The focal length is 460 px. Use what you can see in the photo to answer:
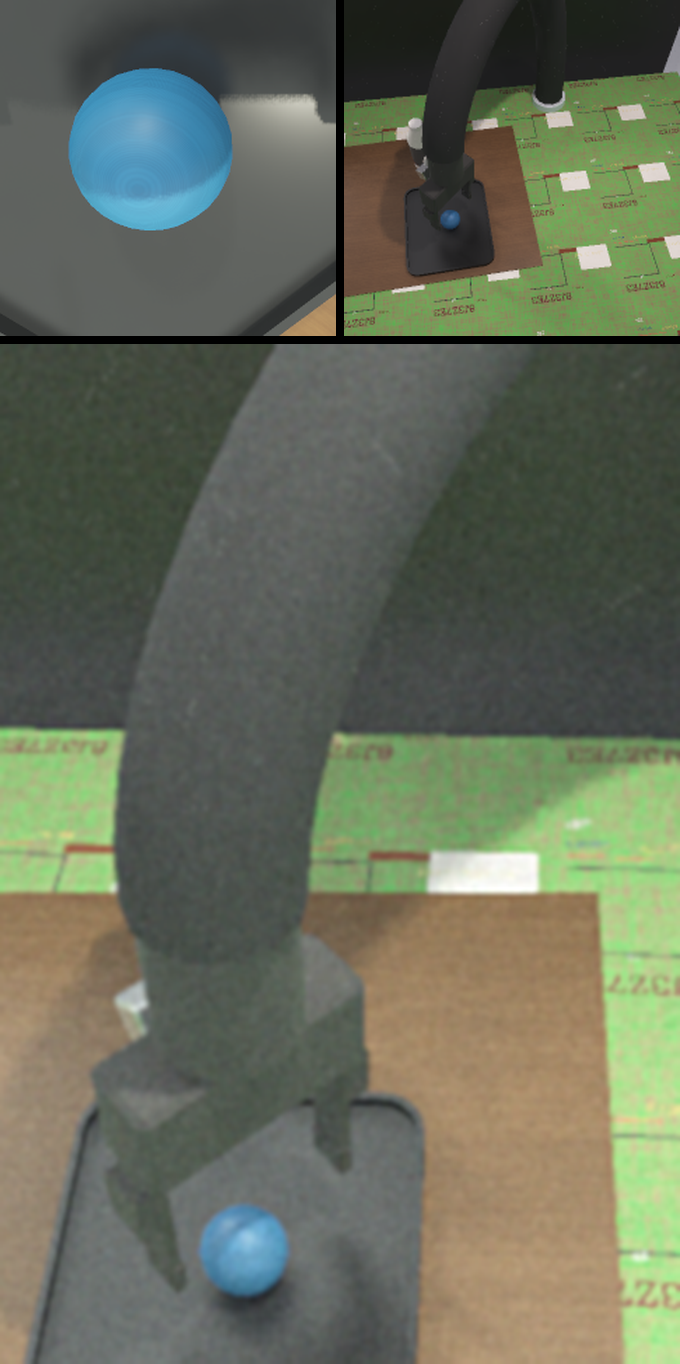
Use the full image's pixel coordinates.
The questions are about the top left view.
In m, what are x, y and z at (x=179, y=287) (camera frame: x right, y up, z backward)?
(0.005, -0.045, -0.173)

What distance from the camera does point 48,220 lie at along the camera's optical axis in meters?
0.166

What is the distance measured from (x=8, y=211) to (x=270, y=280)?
96 mm

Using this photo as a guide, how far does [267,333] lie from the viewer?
6.67 inches

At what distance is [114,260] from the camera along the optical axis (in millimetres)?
171

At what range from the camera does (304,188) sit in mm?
147

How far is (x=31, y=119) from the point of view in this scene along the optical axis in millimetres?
148

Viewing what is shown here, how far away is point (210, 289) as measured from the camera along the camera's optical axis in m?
0.172

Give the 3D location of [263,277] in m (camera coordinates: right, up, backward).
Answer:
(0.035, -0.040, -0.166)

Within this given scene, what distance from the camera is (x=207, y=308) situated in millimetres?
176

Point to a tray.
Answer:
(223, 14)

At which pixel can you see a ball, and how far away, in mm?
[151,148], 102 mm

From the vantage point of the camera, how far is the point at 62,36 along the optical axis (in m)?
0.134
